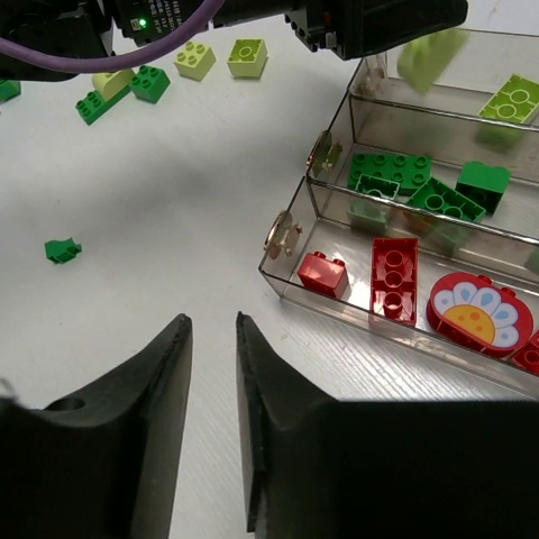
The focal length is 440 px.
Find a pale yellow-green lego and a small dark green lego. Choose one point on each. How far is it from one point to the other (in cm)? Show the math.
Pale yellow-green lego: pixel (195, 58), depth ≈ 46.8 cm
Small dark green lego: pixel (148, 84), depth ≈ 47.8 cm
Offset in the image plane ≈ 5.7 cm
Depth offset = 47.8 - 46.8 = 1.0 cm
Distance = √(offset in the image plane² + depth offset²) = √(5.7² + 1.0²) = 5.8 cm
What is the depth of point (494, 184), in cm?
31.1
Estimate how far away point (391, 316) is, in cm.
31.6
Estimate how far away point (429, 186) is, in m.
0.341
